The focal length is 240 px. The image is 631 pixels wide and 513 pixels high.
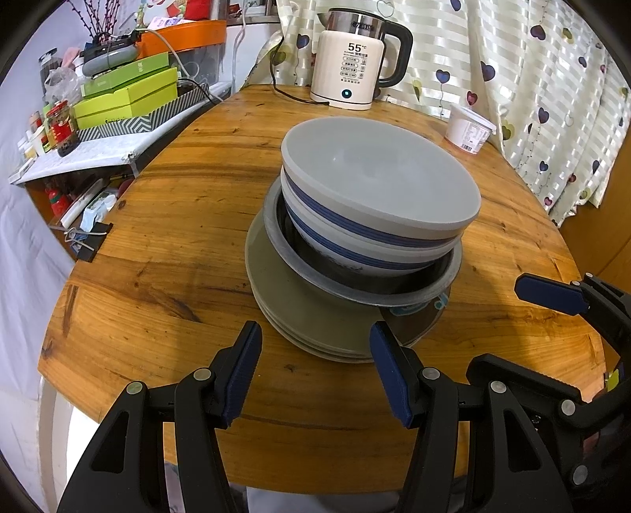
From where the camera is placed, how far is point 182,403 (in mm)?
60

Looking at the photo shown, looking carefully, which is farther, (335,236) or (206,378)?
(335,236)

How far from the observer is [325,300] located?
139 millimetres

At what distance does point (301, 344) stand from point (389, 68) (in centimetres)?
66.6

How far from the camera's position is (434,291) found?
11.5 centimetres

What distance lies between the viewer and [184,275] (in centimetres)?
17.3

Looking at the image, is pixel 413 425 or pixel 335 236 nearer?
pixel 413 425

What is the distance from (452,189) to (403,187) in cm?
3.2

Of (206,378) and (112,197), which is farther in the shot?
(112,197)

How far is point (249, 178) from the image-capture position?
0.250m

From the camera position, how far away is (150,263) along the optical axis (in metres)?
0.175

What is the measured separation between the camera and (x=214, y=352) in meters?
0.143

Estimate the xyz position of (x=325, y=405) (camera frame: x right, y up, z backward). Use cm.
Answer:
(0.7, -8.8, -13.2)

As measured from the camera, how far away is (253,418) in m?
0.123

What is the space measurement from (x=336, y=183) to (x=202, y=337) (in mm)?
131

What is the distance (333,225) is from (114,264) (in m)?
0.205

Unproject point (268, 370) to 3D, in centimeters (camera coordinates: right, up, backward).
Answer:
(-2.8, -6.7, -14.2)
